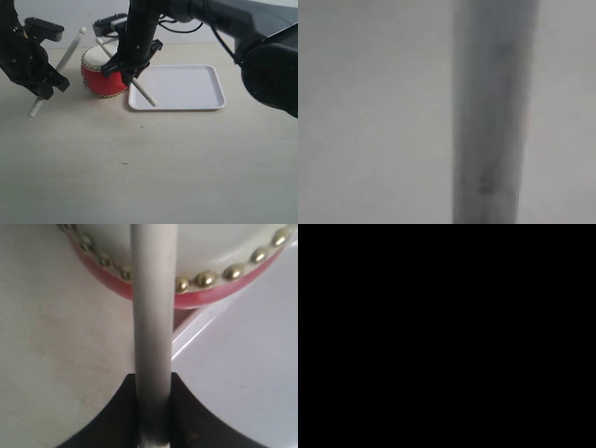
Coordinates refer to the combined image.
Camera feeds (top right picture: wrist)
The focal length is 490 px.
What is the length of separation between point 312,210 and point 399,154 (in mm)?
54

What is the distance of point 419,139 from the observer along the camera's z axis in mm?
238

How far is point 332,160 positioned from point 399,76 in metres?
0.05

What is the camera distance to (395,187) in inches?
9.59

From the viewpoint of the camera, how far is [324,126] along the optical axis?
0.25 meters

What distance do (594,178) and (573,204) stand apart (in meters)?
0.02

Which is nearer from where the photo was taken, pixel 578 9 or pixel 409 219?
pixel 578 9

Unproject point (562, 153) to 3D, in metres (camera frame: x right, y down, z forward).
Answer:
(0.054, 0.019, 0.226)

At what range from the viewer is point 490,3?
0.316ft

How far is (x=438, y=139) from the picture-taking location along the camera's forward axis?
0.24 metres

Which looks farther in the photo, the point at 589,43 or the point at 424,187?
the point at 424,187

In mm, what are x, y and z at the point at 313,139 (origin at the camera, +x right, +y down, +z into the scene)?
(-65, 13, 247)

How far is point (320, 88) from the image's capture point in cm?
24.3

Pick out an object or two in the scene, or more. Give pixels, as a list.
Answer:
- stick (494, 95)

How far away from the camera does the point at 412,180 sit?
9.51 inches

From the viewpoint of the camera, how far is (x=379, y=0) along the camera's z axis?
23.1 centimetres

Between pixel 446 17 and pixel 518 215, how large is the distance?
99 mm
